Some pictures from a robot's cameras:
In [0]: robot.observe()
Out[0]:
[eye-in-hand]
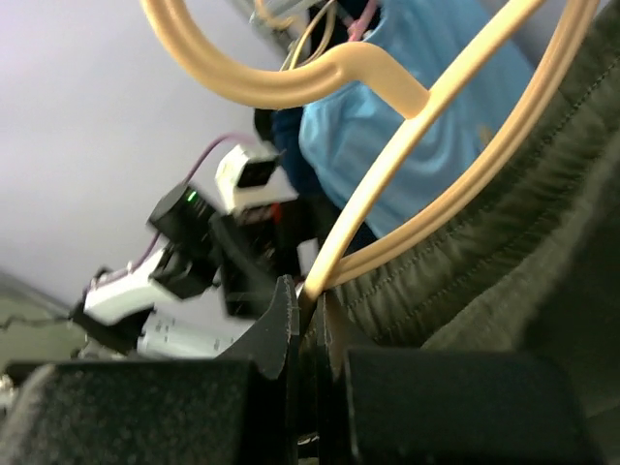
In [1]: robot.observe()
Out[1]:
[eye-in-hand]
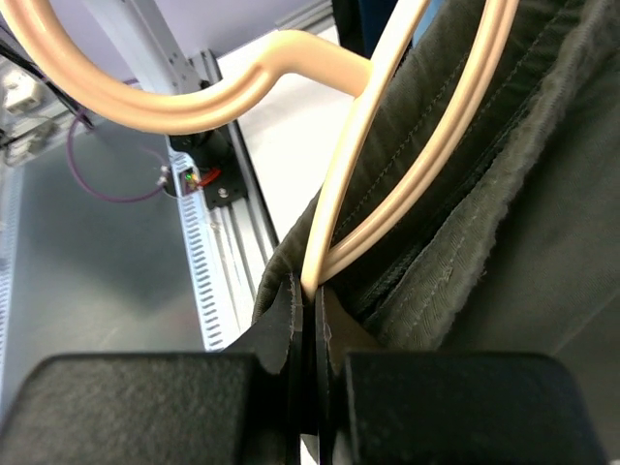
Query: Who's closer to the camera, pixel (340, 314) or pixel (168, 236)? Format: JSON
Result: {"result": "pixel (340, 314)"}
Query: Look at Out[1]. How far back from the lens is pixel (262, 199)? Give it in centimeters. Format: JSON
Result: {"result_cm": 59.4}
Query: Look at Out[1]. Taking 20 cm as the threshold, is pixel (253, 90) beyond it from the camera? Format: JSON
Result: {"result": false}
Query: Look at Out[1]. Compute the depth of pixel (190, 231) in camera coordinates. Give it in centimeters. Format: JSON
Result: {"result_cm": 59.2}
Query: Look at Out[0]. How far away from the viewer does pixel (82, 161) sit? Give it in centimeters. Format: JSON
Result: {"result_cm": 74.7}
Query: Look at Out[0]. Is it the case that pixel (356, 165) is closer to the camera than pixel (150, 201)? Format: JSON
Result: {"result": true}
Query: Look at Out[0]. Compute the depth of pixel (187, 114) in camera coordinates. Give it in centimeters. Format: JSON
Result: {"result_cm": 78.0}
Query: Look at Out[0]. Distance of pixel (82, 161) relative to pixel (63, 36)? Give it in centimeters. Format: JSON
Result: {"result_cm": 22.2}
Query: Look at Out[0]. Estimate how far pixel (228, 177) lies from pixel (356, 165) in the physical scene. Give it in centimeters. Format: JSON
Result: {"result_cm": 18.6}
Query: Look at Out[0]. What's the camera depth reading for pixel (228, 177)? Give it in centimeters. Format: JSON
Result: {"result_cm": 36.9}
